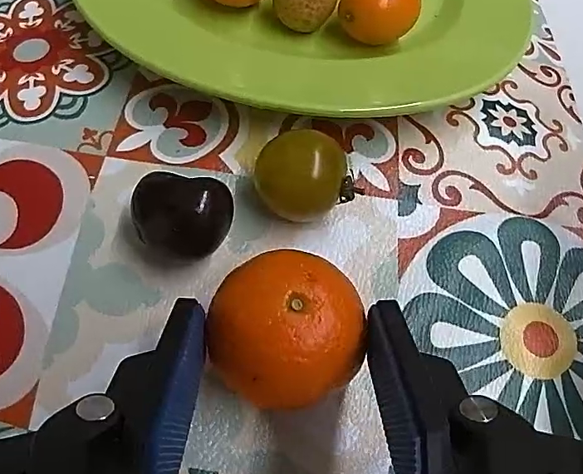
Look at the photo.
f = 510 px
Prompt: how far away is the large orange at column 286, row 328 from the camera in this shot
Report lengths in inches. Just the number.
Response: 4

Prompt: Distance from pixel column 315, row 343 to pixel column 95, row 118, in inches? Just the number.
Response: 5

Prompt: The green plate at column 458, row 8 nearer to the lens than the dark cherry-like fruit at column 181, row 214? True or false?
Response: False.

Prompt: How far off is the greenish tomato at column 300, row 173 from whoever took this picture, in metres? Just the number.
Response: 0.14

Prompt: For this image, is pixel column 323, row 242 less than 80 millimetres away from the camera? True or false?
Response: False.

